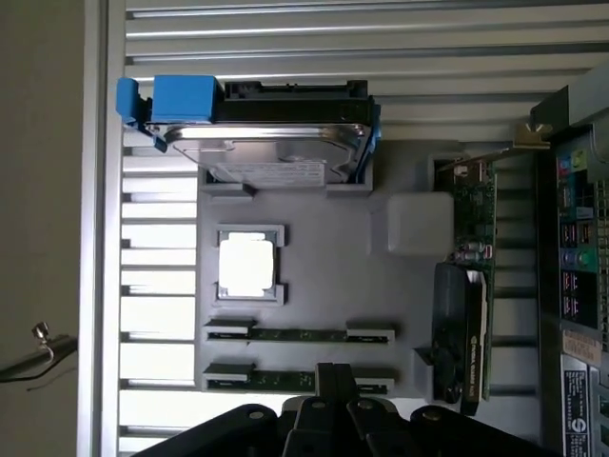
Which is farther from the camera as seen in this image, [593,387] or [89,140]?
[89,140]

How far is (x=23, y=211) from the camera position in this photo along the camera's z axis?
3.992ft

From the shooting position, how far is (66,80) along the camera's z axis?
3.975ft

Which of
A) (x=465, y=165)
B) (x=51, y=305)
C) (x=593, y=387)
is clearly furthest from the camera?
(x=51, y=305)

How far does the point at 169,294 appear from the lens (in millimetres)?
319

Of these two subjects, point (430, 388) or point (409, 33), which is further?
point (409, 33)

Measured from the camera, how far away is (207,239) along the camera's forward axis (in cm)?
30.9

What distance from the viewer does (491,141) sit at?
308 mm

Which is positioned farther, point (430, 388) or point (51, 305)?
point (51, 305)

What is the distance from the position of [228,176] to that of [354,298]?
13.8 cm

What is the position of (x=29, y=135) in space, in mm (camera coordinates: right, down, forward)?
(-903, -321, 1222)

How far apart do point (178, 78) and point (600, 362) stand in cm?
30.1

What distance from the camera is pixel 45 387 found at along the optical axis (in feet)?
3.894

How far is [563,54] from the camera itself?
0.305 m

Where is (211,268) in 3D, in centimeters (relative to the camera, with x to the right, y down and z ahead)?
(-7.6, 2.9, 30.8)

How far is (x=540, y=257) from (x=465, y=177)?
0.105m

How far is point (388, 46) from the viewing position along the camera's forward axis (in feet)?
1.037

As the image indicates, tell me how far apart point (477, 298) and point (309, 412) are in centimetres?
16.1

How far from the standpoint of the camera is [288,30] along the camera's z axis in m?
0.321

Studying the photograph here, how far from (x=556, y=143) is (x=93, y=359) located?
1.350 feet

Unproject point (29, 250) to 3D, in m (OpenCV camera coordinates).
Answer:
(-0.898, 0.059, 1.210)

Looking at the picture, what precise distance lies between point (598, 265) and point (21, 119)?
1.549 m

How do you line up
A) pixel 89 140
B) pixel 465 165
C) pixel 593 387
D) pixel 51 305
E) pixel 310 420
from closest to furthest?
pixel 310 420 < pixel 465 165 < pixel 593 387 < pixel 89 140 < pixel 51 305
